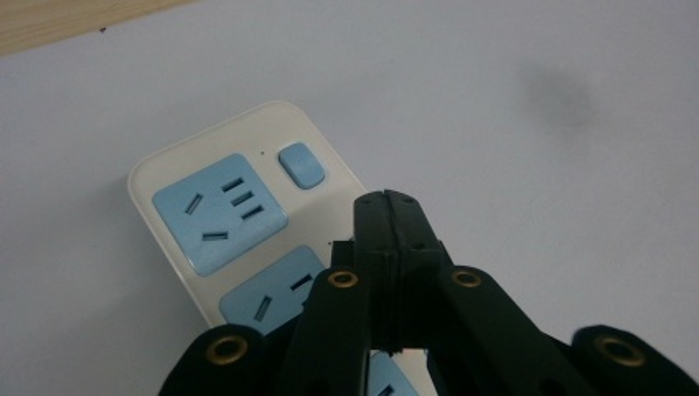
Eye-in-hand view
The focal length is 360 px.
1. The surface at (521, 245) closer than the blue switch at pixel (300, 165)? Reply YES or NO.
NO
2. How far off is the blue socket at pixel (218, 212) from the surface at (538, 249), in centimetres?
15.0 centimetres
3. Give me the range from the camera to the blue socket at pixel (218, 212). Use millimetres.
120 millimetres
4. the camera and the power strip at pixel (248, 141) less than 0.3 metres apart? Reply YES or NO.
YES
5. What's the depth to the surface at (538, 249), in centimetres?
17.6 centimetres
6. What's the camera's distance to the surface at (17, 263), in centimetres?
12.8 centimetres
